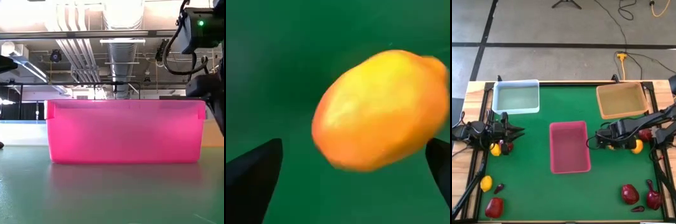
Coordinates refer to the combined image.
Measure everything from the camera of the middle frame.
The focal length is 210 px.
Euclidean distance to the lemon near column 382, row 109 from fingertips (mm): 30
